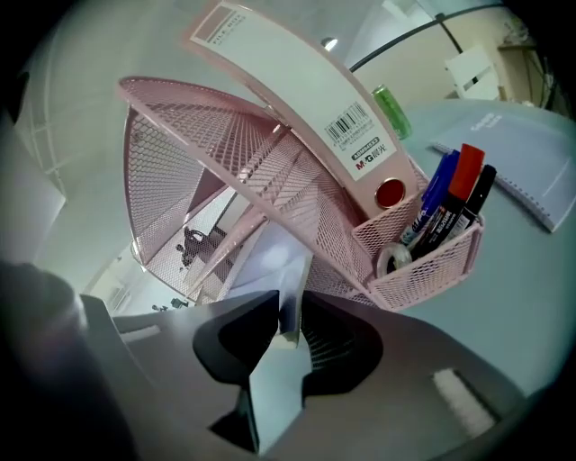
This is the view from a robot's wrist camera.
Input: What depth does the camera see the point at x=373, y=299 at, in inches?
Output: approx. 3.4 in
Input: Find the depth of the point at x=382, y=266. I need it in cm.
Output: approx. 12.0 cm
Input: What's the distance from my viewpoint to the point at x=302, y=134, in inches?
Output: approx. 3.5 in
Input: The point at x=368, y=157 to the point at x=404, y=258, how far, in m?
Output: approx. 0.086 m
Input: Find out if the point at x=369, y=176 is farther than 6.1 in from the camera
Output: no
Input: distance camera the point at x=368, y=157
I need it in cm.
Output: approx. 8.9 cm
